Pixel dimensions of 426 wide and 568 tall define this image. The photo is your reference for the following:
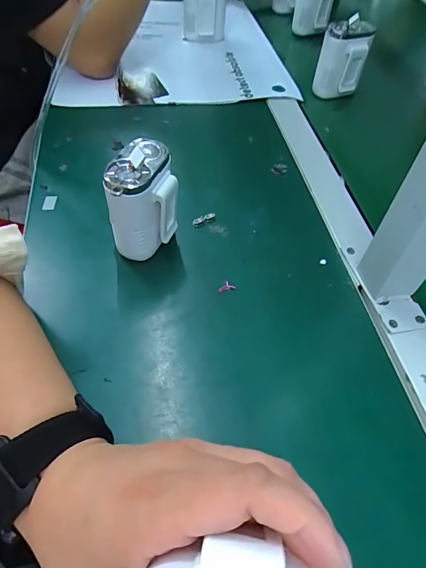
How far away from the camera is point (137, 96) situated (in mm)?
537

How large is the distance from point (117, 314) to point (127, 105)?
336 mm

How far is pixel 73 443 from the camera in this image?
0.181m

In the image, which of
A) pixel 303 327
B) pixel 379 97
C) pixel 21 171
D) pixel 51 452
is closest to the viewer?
pixel 51 452

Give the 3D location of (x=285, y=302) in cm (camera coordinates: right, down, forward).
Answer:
(6.4, 1.8, 33.6)

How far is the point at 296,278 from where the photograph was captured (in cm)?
35.1

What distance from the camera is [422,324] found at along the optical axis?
31.5 centimetres

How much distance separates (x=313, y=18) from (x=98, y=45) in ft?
1.348

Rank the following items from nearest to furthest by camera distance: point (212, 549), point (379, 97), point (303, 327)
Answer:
point (212, 549) < point (303, 327) < point (379, 97)

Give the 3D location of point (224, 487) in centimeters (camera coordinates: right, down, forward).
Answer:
(0.4, 7.1, 12.7)

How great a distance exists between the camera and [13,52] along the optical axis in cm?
63.1

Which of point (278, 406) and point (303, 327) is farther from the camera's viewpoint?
point (303, 327)

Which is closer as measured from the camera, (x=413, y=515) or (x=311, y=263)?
(x=413, y=515)

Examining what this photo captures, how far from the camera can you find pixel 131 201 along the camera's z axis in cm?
29.6

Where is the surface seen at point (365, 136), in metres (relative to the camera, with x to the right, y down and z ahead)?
(0.489, -0.465, 1.260)

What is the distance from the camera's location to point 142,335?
0.302 m

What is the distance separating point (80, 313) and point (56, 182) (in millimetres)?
175

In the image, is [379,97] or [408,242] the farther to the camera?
[379,97]

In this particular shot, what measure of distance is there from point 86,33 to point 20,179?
0.318 meters

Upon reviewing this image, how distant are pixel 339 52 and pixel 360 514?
1.751 ft

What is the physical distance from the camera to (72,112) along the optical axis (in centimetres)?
51.8

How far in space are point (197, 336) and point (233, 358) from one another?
0.110 feet

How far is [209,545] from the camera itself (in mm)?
122
